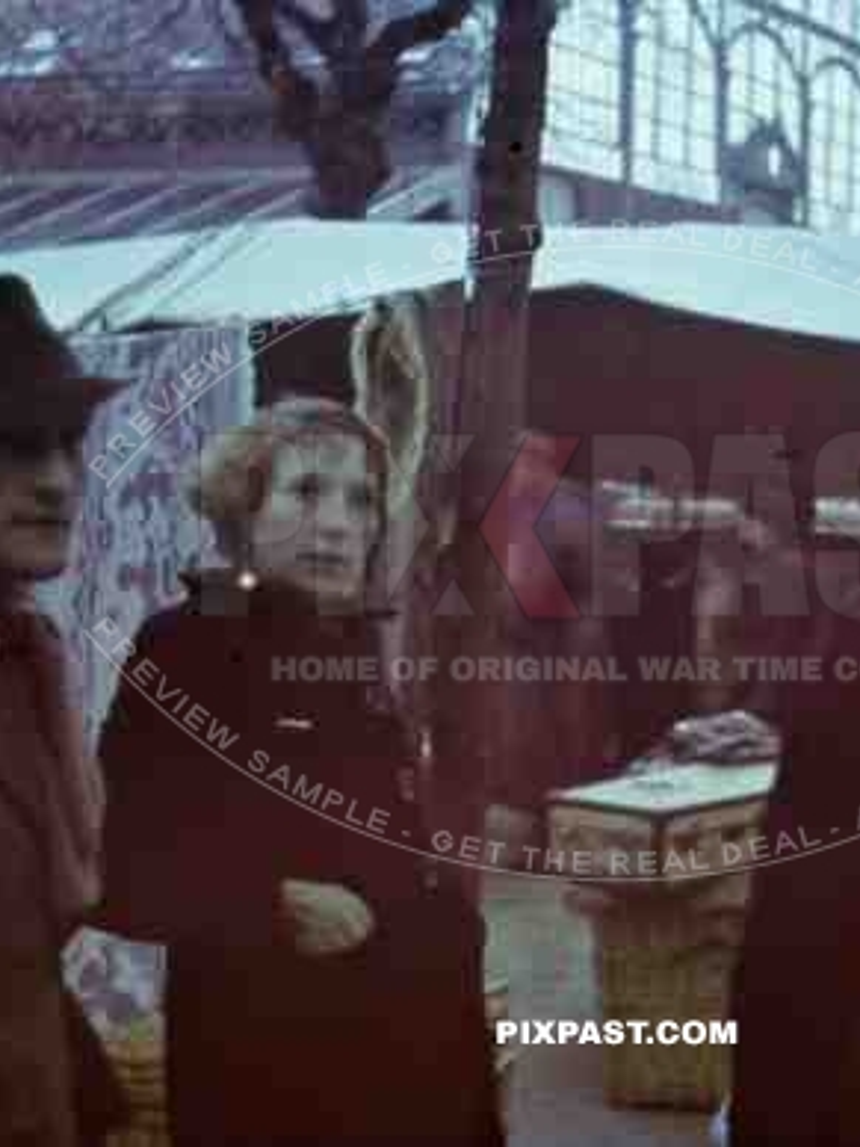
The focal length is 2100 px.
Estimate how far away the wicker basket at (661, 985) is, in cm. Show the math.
Edges: (664, 897), (664, 1111)
Actual size: about 29.0 cm
Size in pixels = 1111 - 897 = 214 px
Distance = focal length * actual size / size in pixels = 2100 * 29.0 / 214 = 284.6 cm
